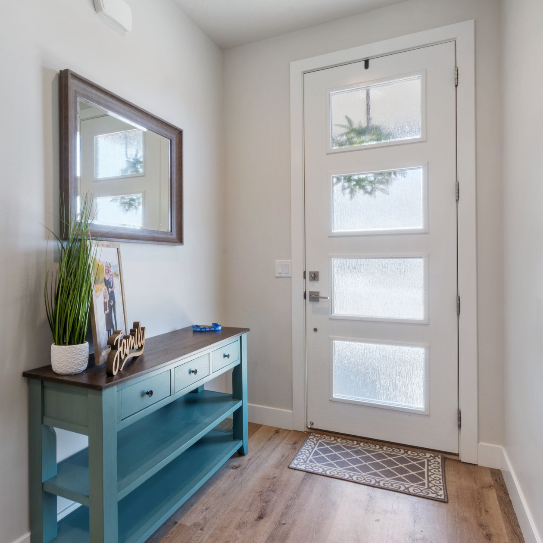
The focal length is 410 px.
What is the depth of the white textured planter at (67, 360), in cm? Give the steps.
Endpoints: (50, 358), (88, 358)
Actual size ~ 12.9 cm
Size in pixels = 88 - 50 = 38 px
Distance = focal length * actual size / size in pixels = 410 * 12.9 / 38 = 139.2 cm
